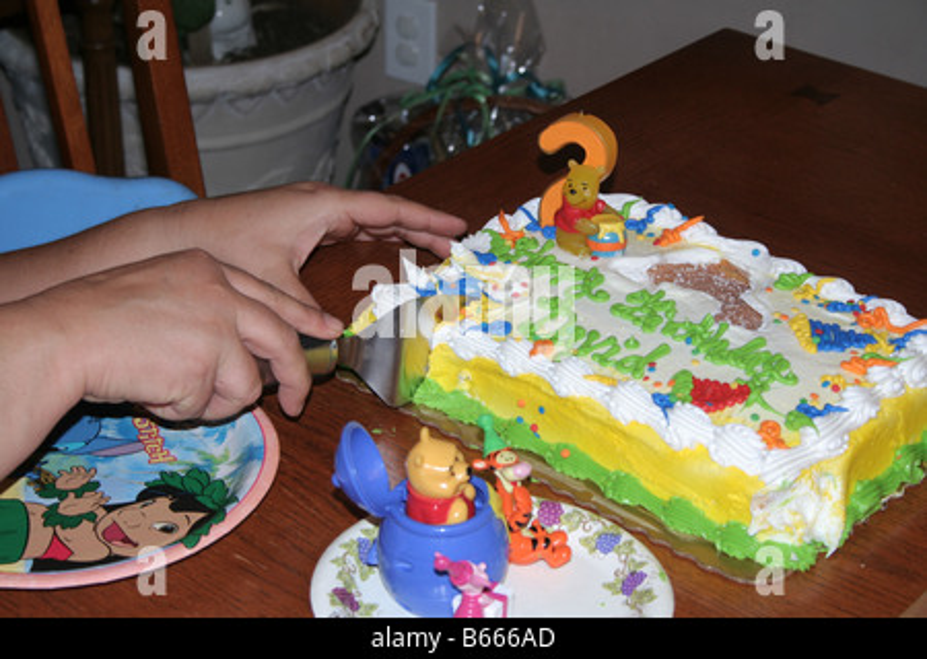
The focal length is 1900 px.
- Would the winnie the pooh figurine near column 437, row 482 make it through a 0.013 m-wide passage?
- no
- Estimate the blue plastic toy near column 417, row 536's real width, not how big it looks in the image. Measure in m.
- About 0.062 m across.
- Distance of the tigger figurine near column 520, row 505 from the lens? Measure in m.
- 0.931 m or so.
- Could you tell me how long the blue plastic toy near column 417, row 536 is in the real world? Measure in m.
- I'd put the blue plastic toy near column 417, row 536 at 0.097 m.
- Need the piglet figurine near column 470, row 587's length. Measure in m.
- Looks like 0.042 m.
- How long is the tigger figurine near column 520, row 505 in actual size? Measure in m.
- Probably 0.081 m.
